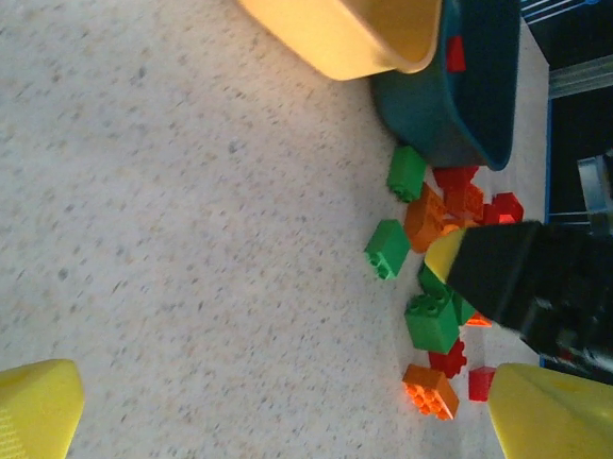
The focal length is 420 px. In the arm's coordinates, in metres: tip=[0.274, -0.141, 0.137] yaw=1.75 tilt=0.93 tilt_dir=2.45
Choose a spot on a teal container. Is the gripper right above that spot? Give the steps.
Teal container: pixel (454, 117)
Spot straight below the gripper: (80, 322)
Error right in the image ~ 0.233 m
Error up in the image ~ 0.135 m
Image right, in the arm's axes = (cos(yaw), sin(yaw)) = (cos(1.75), sin(1.75)) = (-0.178, 0.984)
Image up, in the arm's axes = (-sin(yaw), cos(yaw)) = (-0.984, -0.178)
Move = error right * image right + error up * image up = 0.233 * (-0.178, 0.984) + 0.135 * (-0.984, -0.178) = (-0.174, 0.205) m
Goal = tip + move = (0.274, -0.141) + (-0.174, 0.205) = (0.100, 0.064) m
Length of the move = sqrt((-0.174)**2 + 0.205**2) = 0.269 m
Lined up (within 0.02 m)? 0.269 >= 0.02, so no
